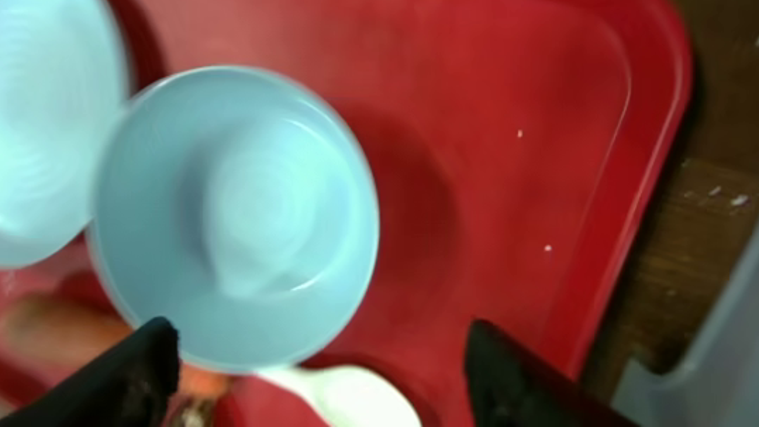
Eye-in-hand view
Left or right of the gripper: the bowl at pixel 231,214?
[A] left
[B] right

A

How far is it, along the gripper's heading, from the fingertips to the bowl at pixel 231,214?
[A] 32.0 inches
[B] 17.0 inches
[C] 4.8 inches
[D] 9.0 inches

C

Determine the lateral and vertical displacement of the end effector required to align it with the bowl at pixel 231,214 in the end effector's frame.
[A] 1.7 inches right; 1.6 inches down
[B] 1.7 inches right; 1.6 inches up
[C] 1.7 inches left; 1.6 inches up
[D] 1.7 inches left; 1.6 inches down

D

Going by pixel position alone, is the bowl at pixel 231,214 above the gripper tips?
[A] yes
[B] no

A

